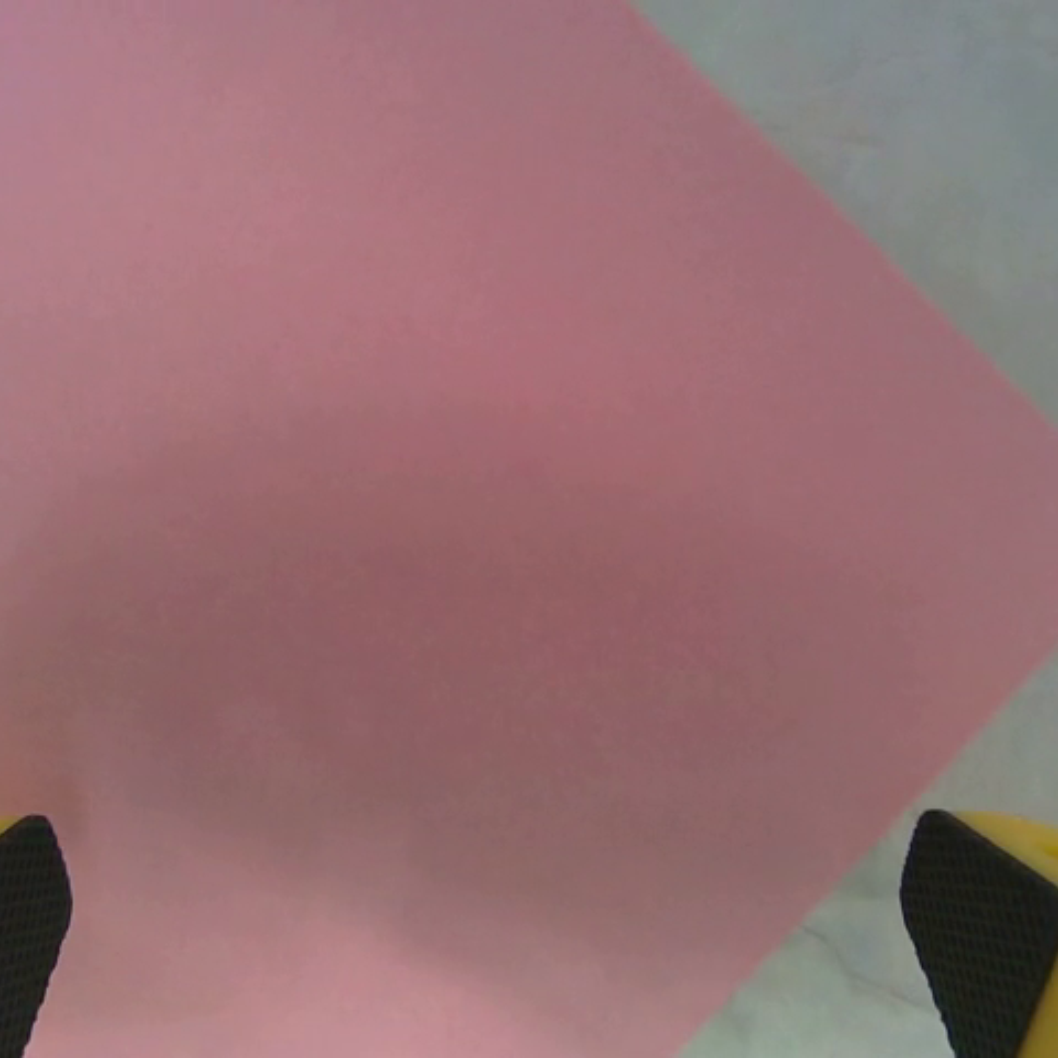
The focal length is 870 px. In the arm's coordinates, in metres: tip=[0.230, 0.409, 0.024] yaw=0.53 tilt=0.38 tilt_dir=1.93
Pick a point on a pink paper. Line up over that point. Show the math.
Pink paper: pixel (371, 472)
Spot straight below the gripper: (477, 815)
Error right in the picture: about -0.012 m
Error up in the picture: about 0.041 m
Picture right, in the arm's axes = (cos(yaw), sin(yaw)) = (cos(0.53), sin(0.53)) = (0.863, 0.506)
Picture up, in the arm's axes = (-sin(yaw), cos(yaw)) = (-0.506, 0.863)
Move = error right * picture right + error up * picture up = -0.012 * (0.863, 0.506) + 0.041 * (-0.506, 0.863) = (-0.031, 0.029) m
Goal = tip + move = (0.230, 0.409) + (-0.031, 0.029) = (0.199, 0.438) m
Length of the move = sqrt((-0.031)^2 + 0.029^2) = 0.042 m
Lined up before moving (within 0.02 m)? 0.042 >= 0.02, so no
